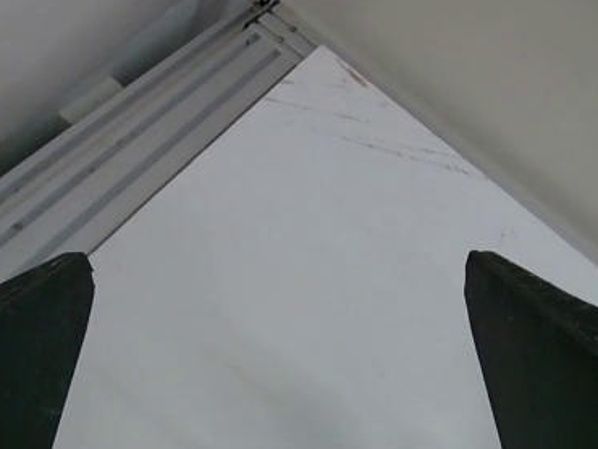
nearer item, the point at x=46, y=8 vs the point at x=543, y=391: The point at x=543, y=391
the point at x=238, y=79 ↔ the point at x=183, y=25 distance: 8.5 inches
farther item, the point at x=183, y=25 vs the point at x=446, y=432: The point at x=183, y=25
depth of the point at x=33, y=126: 24.1 inches
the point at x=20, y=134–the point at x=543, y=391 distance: 23.3 inches
